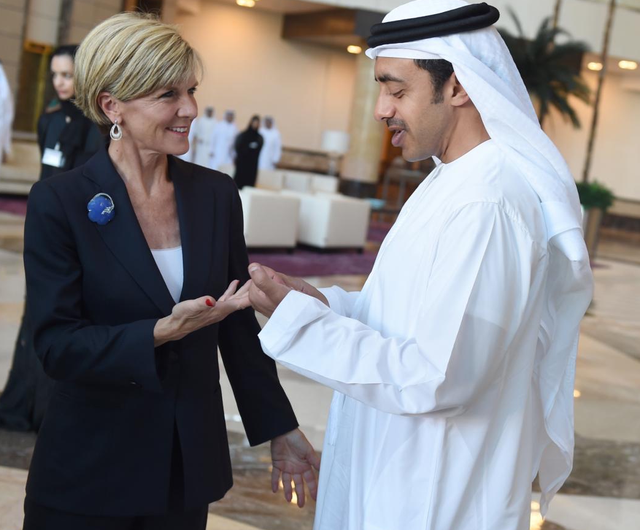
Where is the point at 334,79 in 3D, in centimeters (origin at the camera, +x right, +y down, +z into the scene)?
(41, -536, 2444)

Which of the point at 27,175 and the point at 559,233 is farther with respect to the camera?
the point at 27,175

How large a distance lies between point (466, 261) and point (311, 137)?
2342cm

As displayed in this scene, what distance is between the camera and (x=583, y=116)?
25.8 metres

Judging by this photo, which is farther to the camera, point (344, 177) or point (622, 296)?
point (344, 177)

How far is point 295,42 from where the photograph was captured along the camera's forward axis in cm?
2374

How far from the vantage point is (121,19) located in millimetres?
1800

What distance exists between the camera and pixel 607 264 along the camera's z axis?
53.9 feet

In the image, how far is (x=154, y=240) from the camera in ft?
6.14

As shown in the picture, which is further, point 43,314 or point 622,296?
point 622,296

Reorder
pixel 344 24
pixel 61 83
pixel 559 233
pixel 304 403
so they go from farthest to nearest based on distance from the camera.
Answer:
pixel 344 24 > pixel 304 403 > pixel 61 83 > pixel 559 233

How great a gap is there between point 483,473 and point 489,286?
15.7 inches

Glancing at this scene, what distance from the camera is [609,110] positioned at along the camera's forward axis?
25.4 m

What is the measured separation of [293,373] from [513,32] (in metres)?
16.7

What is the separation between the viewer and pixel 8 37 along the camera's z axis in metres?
15.3

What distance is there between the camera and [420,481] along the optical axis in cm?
162

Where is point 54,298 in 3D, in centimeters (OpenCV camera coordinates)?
(-54, 7, 171)

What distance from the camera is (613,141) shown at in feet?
83.3

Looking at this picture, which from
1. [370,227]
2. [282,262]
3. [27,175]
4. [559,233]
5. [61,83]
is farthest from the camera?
[370,227]

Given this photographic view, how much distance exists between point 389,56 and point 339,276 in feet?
26.6

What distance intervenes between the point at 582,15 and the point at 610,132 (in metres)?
5.35

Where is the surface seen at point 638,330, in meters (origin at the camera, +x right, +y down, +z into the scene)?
(3.50, 0.72, 9.29)

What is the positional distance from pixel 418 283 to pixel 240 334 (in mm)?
620
